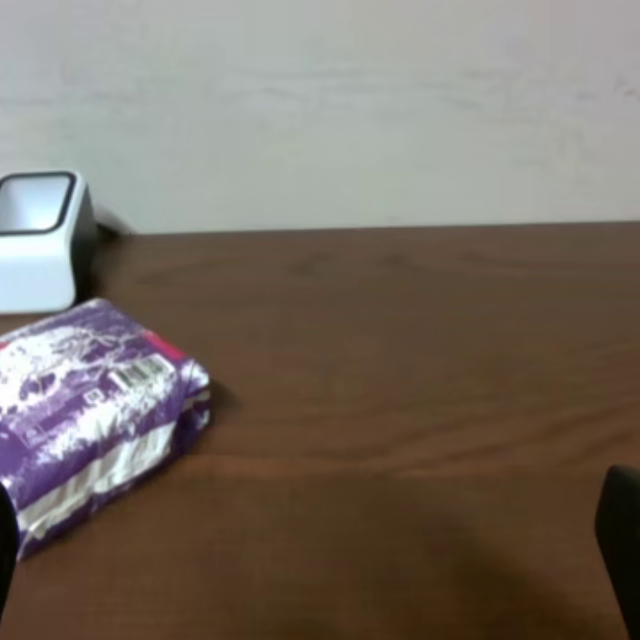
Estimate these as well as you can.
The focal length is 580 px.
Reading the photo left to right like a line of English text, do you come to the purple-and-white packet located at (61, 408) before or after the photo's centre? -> before
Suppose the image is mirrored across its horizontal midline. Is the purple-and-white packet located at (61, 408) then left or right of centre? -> left
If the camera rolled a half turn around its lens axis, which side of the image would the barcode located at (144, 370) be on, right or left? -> right
